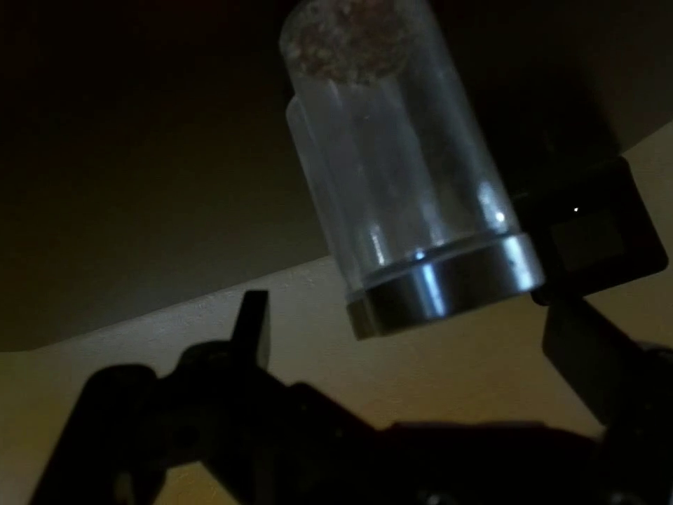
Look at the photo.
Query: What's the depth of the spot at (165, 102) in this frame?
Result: It's about 17.1 centimetres away.
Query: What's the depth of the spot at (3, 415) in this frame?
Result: It's about 57.3 centimetres away.
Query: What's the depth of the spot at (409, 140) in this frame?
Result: It's about 12.4 centimetres away.
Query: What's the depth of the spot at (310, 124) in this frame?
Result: It's about 14.3 centimetres away.
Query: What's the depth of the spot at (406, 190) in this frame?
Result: It's about 12.2 centimetres away.
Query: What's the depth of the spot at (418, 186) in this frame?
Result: It's about 12.2 centimetres away.
